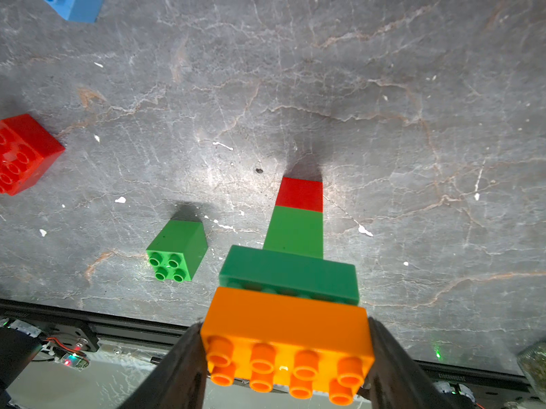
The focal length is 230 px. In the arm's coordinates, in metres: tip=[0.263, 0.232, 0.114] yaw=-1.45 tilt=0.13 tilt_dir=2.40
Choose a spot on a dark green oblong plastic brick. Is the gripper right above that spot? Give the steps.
Dark green oblong plastic brick: at (287, 274)
Spot straight below the gripper: (288, 334)
Error right in the image ≈ -0.003 m
Error up in the image ≈ 0.012 m
Image right, in the arm's axes = (cos(yaw), sin(yaw)) = (cos(-1.45), sin(-1.45)) = (0.121, -0.993)
Image up, in the arm's axes = (-sin(yaw), cos(yaw)) = (0.993, 0.121)
Move = error right · image right + error up · image up = -0.003 · (0.121, -0.993) + 0.012 · (0.993, 0.121) = (0.012, 0.004) m
Goal = tip + move = (0.263, 0.232) + (0.012, 0.004) = (0.275, 0.236) m
Length of the move = √(0.012² + 0.004²) = 0.013 m
Lined up (within 0.02 m)? 0.013 < 0.02, so yes
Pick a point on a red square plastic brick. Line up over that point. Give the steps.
Red square plastic brick: at (300, 193)
Spot straight below the gripper: (288, 334)
Error right in the image ≈ 0.000 m
Error up in the image ≈ 0.013 m
Image right, in the arm's axes = (cos(yaw), sin(yaw)) = (cos(-1.45), sin(-1.45)) = (0.121, -0.993)
Image up, in the arm's axes = (-sin(yaw), cos(yaw)) = (0.993, 0.121)
Move = error right · image right + error up · image up = 0.000 · (0.121, -0.993) + 0.013 · (0.993, 0.121) = (0.013, 0.002) m
Goal = tip + move = (0.263, 0.232) + (0.013, 0.002) = (0.276, 0.234) m
Length of the move = √(0.013² + 0.002²) = 0.013 m
Already lined up (within 0.02 m)? 0.013 < 0.02, so yes
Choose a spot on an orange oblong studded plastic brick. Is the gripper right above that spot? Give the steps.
Orange oblong studded plastic brick: at (284, 329)
Spot straight below the gripper: (288, 334)
Error right in the image ≈ -0.001 m
Error up in the image ≈ 0.010 m
Image right, in the arm's axes = (cos(yaw), sin(yaw)) = (cos(-1.45), sin(-1.45)) = (0.121, -0.993)
Image up, in the arm's axes = (-sin(yaw), cos(yaw)) = (0.993, 0.121)
Move = error right · image right + error up · image up = -0.001 · (0.121, -0.993) + 0.010 · (0.993, 0.121) = (0.010, 0.002) m
Goal = tip + move = (0.263, 0.232) + (0.010, 0.002) = (0.273, 0.234) m
Length of the move = √(0.010² + 0.002²) = 0.010 m
Lined up (within 0.02 m)? 0.010 < 0.02, so yes
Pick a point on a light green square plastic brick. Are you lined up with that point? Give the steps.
Light green square plastic brick: at (295, 230)
Spot straight below the gripper: (288, 334)
Error right in the image ≈ -0.001 m
Error up in the image ≈ 0.010 m
Image right, in the arm's axes = (cos(yaw), sin(yaw)) = (cos(-1.45), sin(-1.45)) = (0.121, -0.993)
Image up, in the arm's axes = (-sin(yaw), cos(yaw)) = (0.993, 0.121)
Move = error right · image right + error up · image up = -0.001 · (0.121, -0.993) + 0.010 · (0.993, 0.121) = (0.010, 0.002) m
Goal = tip + move = (0.263, 0.232) + (0.010, 0.002) = (0.273, 0.234) m
Length of the move = √(0.010² + 0.002²) = 0.010 m
Lined up (within 0.02 m)? 0.010 < 0.02, so yes
